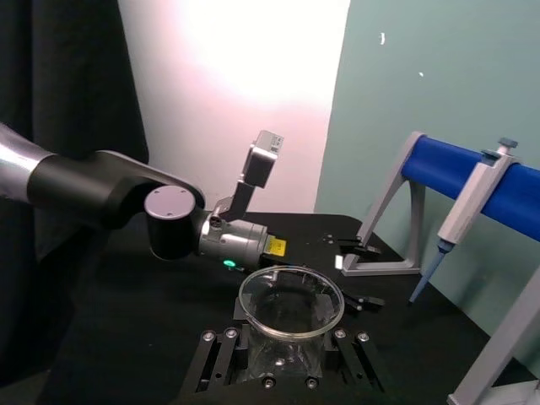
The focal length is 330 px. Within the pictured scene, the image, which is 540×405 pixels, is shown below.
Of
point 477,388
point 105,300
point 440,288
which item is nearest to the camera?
point 477,388

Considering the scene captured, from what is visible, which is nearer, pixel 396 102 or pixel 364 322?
pixel 364 322

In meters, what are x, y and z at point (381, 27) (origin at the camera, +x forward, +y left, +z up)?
(0.819, -0.283, 0.436)

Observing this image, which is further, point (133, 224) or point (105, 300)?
point (133, 224)

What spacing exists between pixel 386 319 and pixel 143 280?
38.9 centimetres

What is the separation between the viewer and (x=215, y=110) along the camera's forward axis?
1.012m

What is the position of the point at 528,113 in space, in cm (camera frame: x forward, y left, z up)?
(46.5, -36.8, 12.6)

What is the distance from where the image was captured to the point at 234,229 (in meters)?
0.399

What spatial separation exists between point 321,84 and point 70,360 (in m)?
0.952

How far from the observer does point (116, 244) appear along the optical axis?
614 mm

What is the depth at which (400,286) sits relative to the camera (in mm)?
608

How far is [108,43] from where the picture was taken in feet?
2.366

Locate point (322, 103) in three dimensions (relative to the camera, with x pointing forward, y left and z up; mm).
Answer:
(1068, -177, 320)

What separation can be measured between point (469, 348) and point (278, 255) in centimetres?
32.5

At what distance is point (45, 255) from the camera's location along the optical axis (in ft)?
2.451

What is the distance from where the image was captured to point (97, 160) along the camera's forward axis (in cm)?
41.6

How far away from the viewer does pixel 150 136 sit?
1005 millimetres

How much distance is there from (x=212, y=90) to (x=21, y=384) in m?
0.909

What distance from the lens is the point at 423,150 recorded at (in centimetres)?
52.6

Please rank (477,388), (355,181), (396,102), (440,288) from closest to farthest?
(477,388) → (440,288) → (396,102) → (355,181)

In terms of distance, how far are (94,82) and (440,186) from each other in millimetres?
715

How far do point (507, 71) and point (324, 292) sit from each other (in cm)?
53.1

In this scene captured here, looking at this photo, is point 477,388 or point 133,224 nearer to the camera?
point 477,388
